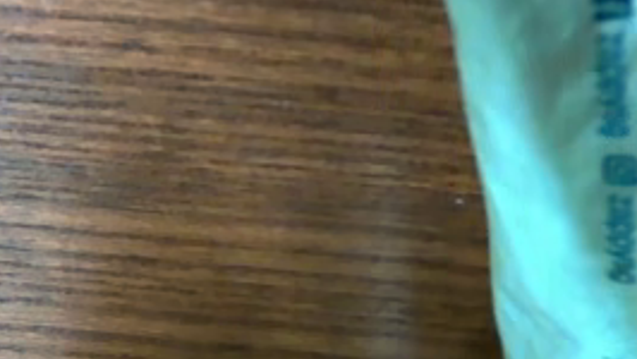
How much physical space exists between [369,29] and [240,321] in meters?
0.033

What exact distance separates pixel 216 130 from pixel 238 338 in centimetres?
2.4

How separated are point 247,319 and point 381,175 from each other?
0.021 meters

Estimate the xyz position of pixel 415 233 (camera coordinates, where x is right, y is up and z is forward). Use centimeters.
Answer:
(0.9, -0.5, 7.5)

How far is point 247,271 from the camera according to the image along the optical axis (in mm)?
76

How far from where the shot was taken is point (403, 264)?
7.7cm

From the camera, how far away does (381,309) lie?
79 mm

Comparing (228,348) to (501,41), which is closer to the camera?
(501,41)

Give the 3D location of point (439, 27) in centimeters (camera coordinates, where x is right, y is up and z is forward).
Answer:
(0.9, 1.2, 6.5)

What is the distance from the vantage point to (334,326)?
8.0cm

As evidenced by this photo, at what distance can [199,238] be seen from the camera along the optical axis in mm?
73

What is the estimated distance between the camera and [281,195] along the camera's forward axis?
7.1cm

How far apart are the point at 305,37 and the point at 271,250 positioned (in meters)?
0.021

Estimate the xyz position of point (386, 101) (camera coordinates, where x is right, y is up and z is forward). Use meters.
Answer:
(0.005, 0.006, 0.067)

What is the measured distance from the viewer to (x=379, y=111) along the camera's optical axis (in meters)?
0.068

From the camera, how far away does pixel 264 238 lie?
0.242 feet

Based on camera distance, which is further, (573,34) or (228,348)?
(228,348)

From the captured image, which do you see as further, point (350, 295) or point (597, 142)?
point (350, 295)

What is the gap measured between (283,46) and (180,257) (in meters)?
0.023

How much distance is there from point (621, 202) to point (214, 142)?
0.033 metres

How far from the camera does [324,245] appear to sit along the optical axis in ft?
0.245
